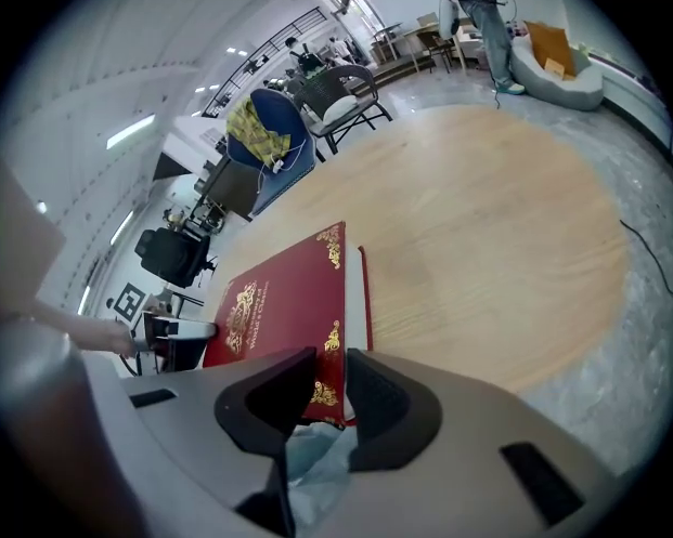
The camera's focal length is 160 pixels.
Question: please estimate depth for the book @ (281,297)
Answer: ~147 mm

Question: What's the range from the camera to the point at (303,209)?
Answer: ~336 mm

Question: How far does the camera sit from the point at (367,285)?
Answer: ~180 mm

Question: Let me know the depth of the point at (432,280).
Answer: ~143 mm

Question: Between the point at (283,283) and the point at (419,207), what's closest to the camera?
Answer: the point at (283,283)

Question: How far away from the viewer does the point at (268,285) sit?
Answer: ~165 mm

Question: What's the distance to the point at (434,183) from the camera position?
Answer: ~182 mm

